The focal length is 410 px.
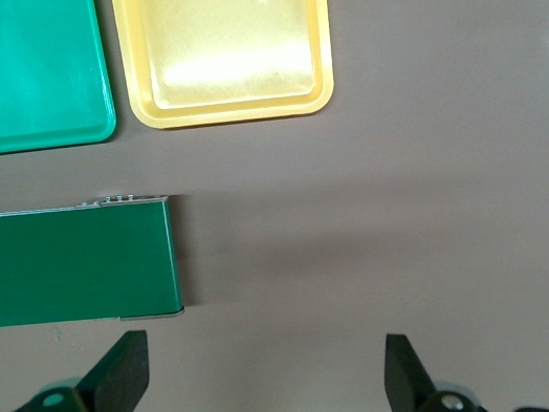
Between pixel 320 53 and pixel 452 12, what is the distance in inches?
7.30

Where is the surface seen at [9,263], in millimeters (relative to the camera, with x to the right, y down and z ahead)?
(-338, 73, 536)

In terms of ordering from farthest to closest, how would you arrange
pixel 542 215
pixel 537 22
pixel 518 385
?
pixel 518 385, pixel 542 215, pixel 537 22

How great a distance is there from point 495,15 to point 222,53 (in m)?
0.366

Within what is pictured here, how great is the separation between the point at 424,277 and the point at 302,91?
32.4 centimetres

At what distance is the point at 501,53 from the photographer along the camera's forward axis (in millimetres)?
523

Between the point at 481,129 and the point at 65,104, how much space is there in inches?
22.51

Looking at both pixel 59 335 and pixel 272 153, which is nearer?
pixel 272 153

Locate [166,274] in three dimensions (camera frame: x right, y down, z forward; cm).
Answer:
(-14.1, 8.8, 53.9)

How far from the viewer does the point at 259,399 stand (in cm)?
64.8

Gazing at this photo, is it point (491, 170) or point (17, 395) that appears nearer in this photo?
point (491, 170)

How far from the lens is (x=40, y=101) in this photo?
1.834 ft

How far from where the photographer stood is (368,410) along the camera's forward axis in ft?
2.118

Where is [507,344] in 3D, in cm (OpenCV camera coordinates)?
(36.3, 21.6, 61.3)

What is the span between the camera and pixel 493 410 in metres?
0.638

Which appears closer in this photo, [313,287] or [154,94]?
[154,94]

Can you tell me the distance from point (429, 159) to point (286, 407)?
44.2 cm

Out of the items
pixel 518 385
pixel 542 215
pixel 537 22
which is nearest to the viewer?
pixel 537 22

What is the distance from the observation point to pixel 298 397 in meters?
0.645

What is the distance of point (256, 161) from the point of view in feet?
1.859

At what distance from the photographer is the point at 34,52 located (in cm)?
54.6

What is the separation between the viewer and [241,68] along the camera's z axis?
1.771ft

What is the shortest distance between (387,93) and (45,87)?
0.461m
